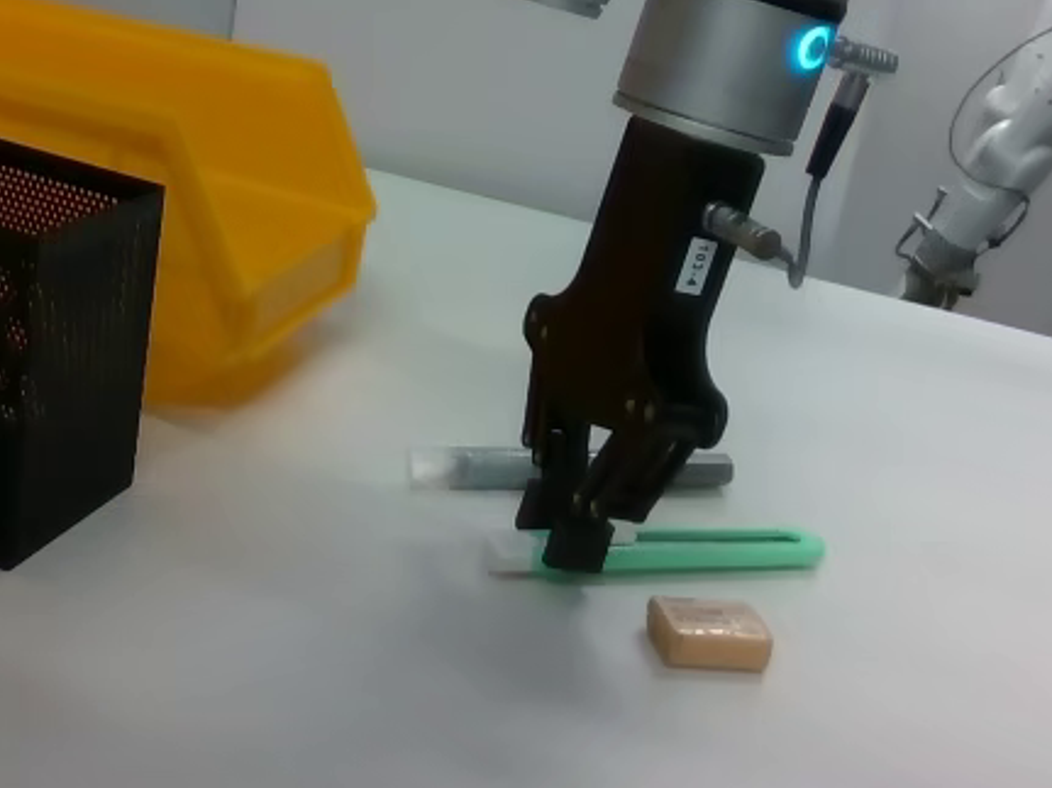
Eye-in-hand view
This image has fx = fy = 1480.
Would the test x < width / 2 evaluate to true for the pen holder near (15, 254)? yes
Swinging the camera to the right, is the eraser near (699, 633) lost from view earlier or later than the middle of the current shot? later
